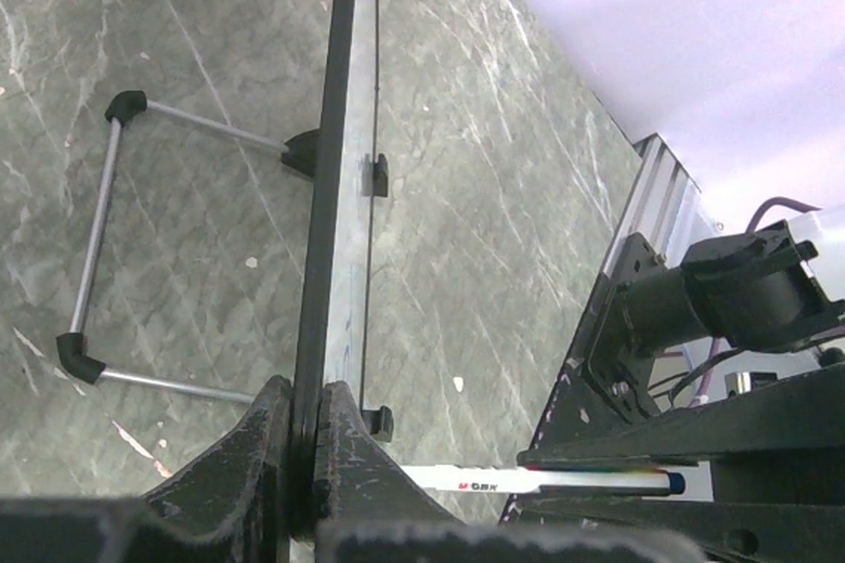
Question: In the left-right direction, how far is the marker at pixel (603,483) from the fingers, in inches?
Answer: Close to 4.0 in to the right.

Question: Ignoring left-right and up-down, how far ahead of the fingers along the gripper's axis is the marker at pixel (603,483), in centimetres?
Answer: Still 2.0 cm.

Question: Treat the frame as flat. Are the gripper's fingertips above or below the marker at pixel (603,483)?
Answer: In the frame, the gripper's fingertips are above the marker at pixel (603,483).

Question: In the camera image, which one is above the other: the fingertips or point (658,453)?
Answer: The fingertips appear above point (658,453) in the camera image.

